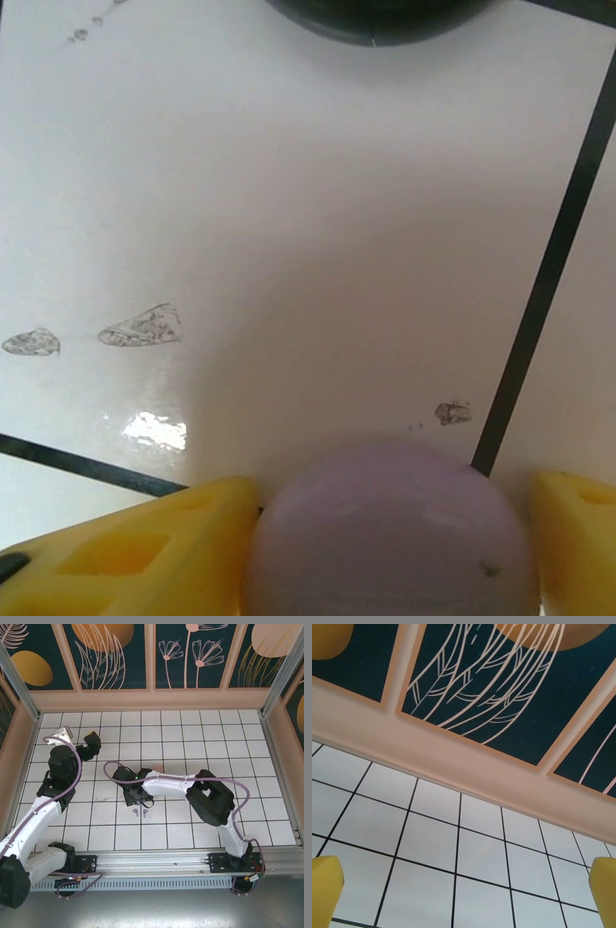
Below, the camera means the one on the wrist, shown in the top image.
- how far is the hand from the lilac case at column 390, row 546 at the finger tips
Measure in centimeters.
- 1.8 centimeters
